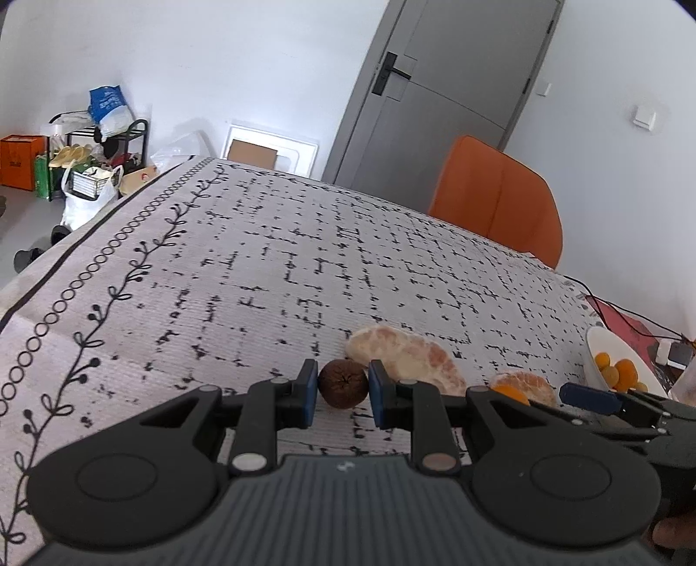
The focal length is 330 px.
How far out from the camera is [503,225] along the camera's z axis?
78.8 cm

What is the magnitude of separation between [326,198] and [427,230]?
0.147 meters

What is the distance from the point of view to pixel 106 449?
5.2 cm

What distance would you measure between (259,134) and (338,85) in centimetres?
45.9

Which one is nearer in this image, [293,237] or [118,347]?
[118,347]

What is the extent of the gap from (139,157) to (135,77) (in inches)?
18.27

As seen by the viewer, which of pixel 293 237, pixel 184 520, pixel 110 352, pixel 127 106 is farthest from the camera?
pixel 127 106

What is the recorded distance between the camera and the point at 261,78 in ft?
4.197

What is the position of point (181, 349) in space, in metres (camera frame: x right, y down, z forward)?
(-0.088, 0.031, 0.156)

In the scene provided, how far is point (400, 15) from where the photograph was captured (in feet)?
3.626

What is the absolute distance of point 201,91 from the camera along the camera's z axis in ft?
4.175

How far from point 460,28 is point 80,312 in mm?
1802

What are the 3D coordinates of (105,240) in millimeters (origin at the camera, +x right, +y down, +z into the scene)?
(-184, -38, 195)

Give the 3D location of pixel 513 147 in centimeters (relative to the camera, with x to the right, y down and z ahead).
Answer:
(90.4, -76.9, 144.9)

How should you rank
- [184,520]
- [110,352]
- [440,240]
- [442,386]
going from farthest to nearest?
[440,240] > [442,386] > [110,352] > [184,520]

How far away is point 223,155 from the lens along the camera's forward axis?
1445mm

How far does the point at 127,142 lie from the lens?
3.917ft

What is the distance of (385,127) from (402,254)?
1374mm

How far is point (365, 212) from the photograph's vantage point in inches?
15.76

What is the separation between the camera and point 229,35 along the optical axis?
1.119m

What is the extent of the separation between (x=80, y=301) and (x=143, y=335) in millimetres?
52

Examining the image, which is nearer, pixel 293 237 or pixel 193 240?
pixel 193 240
